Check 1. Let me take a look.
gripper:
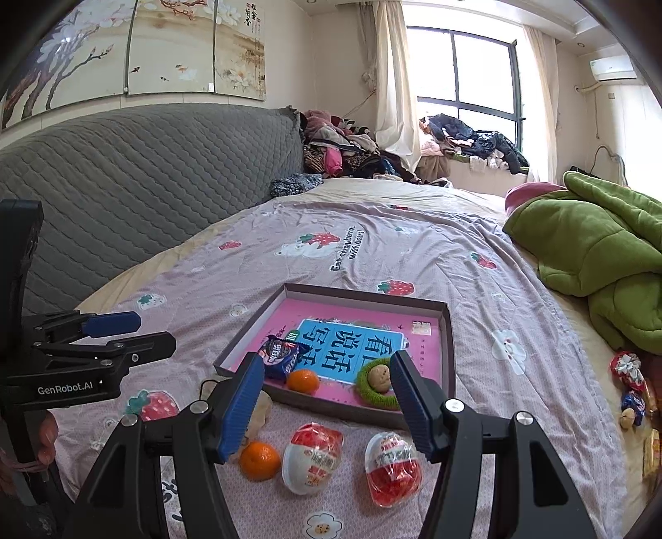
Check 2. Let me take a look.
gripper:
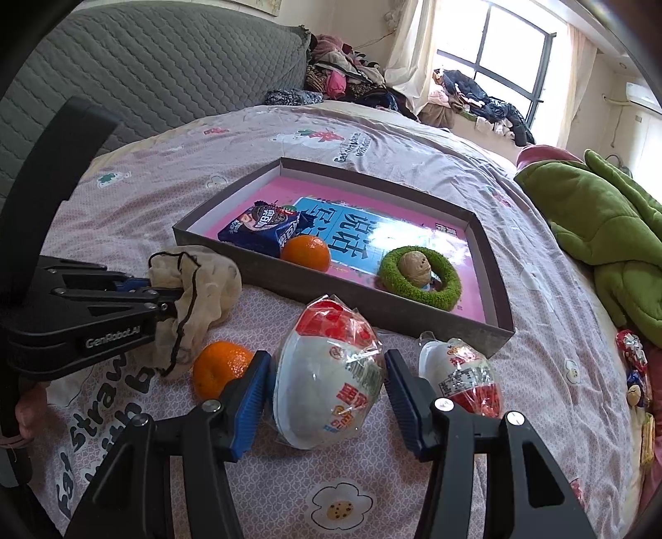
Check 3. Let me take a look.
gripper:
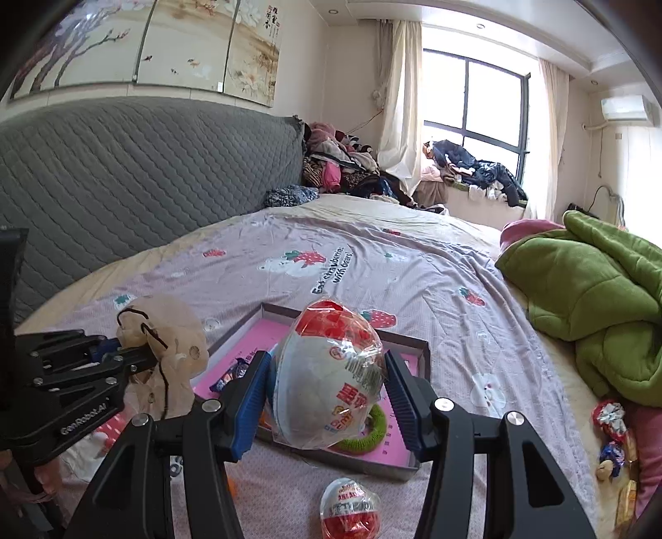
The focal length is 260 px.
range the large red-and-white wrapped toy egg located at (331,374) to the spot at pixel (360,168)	208.2 cm.
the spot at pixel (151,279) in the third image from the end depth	55.0 cm.
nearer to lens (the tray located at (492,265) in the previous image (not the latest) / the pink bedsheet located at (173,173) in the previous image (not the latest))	The tray.
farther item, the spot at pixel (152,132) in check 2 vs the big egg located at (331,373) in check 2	The spot at pixel (152,132) in check 2.
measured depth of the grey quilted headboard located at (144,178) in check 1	64.0 cm.
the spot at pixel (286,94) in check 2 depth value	101.6 cm.
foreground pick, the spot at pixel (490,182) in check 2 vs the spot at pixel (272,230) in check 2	The spot at pixel (272,230) in check 2.
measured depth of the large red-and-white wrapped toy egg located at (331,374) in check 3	9.3 cm.
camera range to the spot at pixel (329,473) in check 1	17.7 cm.
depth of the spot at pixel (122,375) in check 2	12.3 cm.
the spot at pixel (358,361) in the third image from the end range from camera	34.0 cm.
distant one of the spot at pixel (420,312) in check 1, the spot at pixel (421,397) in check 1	The spot at pixel (420,312) in check 1.
